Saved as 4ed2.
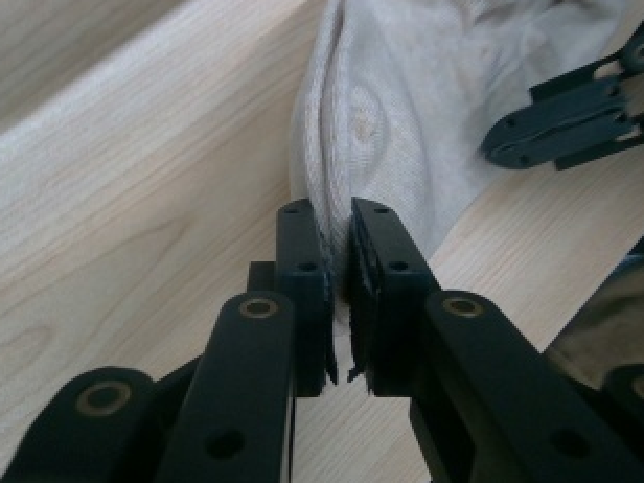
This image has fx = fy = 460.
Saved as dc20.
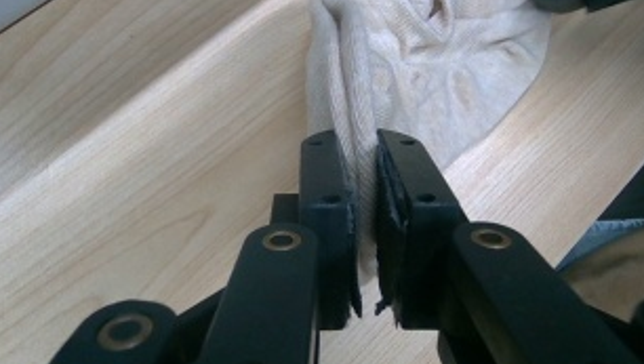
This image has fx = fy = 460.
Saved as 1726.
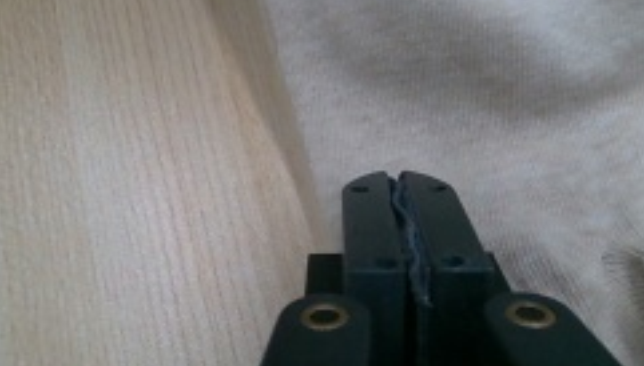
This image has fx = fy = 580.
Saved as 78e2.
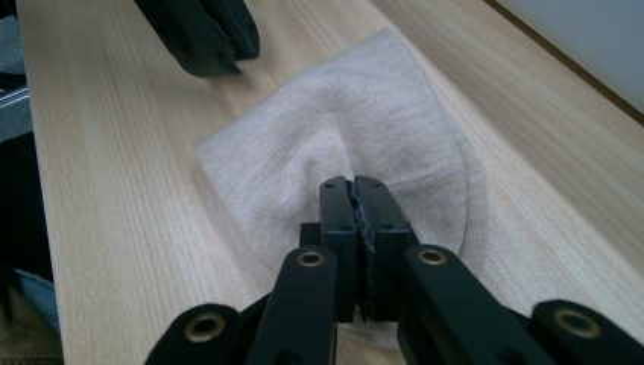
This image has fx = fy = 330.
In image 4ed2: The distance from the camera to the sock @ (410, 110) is six inches.
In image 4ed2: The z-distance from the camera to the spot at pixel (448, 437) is three inches.
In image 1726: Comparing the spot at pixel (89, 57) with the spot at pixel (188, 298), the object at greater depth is the spot at pixel (89, 57).
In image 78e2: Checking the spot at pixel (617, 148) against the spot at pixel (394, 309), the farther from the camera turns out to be the spot at pixel (617, 148).
